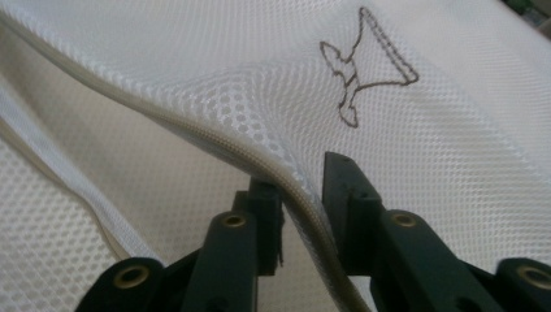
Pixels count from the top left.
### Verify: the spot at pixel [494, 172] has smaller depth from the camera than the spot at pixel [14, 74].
No.

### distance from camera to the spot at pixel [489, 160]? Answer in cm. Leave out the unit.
21.2

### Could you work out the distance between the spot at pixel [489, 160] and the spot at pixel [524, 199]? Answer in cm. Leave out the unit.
3.5

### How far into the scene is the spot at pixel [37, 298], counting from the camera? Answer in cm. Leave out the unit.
9.6

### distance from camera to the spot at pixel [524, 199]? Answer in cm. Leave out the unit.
20.3

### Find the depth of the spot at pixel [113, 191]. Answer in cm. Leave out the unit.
13.1

